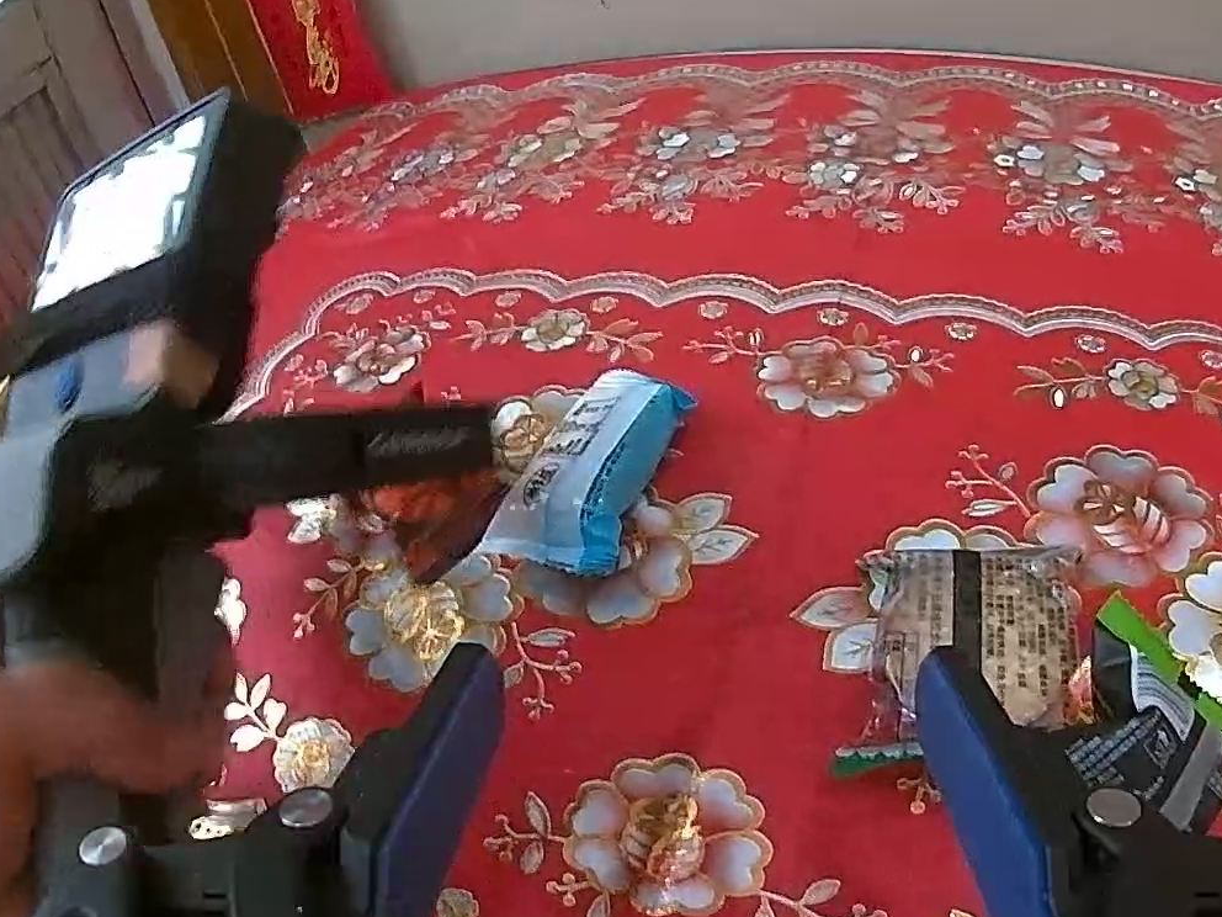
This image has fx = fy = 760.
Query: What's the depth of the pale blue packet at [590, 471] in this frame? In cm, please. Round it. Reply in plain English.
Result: From the lens, the pale blue packet at [590, 471] is about 22 centimetres away.
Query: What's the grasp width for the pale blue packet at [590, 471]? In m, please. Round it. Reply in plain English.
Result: The pale blue packet at [590, 471] has a width of 0.04 metres.
